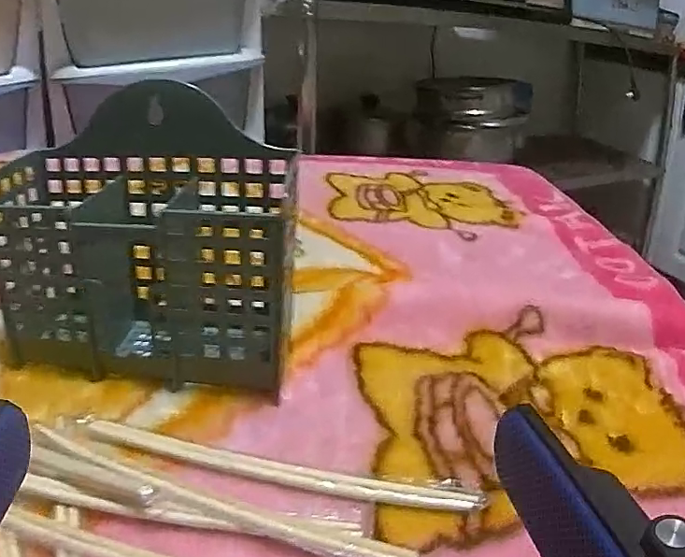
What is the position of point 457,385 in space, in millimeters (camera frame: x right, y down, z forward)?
(69, 63, 331)

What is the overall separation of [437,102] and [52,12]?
2.467ft

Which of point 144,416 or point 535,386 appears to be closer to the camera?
point 144,416

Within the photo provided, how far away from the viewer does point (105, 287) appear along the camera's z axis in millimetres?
289

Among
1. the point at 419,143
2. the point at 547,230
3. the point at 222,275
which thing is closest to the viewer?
the point at 222,275

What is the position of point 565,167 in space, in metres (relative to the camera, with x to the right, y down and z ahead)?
(0.579, -0.274, 1.377)

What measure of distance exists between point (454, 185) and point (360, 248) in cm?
24.2

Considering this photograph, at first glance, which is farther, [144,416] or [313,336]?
[313,336]

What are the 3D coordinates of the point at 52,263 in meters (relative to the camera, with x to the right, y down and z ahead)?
(-0.155, -0.007, 0.281)

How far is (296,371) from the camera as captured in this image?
0.336 meters

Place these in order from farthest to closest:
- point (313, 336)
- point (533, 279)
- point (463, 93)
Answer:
point (463, 93)
point (533, 279)
point (313, 336)

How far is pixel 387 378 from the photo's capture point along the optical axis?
13.20 inches

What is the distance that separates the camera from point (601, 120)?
5.473 ft

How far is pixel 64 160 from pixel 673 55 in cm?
159.9

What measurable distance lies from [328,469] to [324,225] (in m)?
0.309

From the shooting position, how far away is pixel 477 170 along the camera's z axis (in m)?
0.749

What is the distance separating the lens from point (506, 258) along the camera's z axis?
495mm

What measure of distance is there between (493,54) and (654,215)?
679 millimetres

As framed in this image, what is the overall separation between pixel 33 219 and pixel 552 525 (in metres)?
0.279

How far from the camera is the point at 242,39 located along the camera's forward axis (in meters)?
0.854

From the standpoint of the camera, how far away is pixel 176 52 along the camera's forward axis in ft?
2.605

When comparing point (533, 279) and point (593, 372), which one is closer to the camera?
point (593, 372)

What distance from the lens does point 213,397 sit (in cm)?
30.7
